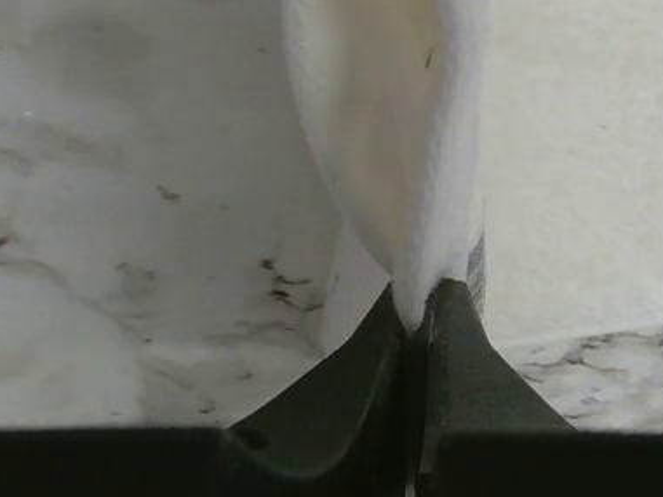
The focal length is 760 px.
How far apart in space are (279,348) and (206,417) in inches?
1.12

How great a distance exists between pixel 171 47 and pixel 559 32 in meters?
0.108

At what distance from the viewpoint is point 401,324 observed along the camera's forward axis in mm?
118

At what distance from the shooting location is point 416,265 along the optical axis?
0.430 ft

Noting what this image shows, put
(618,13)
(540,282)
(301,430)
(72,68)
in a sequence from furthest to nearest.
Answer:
(540,282) → (618,13) → (72,68) → (301,430)

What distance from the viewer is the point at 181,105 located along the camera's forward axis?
0.199m

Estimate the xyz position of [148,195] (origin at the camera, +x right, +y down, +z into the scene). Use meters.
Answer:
(-0.046, -0.014, 0.205)

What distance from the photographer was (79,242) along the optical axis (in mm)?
205

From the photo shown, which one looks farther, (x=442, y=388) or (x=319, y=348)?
(x=319, y=348)

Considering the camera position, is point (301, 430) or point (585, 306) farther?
point (585, 306)

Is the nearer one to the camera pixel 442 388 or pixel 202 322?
pixel 442 388

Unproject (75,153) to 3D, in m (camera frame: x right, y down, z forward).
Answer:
(-0.062, -0.024, 0.198)

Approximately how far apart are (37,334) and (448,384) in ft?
0.489

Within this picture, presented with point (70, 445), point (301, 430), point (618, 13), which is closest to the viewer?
point (70, 445)

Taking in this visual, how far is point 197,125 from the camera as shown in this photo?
20.2cm

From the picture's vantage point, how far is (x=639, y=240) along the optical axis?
9.52 inches

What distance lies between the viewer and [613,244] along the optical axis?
24.0 centimetres

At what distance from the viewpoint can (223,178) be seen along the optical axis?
8.19 inches

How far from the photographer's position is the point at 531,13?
20.7 cm

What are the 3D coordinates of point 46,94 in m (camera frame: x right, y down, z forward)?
(-0.067, -0.037, 0.192)

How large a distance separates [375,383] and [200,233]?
4.99 inches

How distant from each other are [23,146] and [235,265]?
0.197 feet
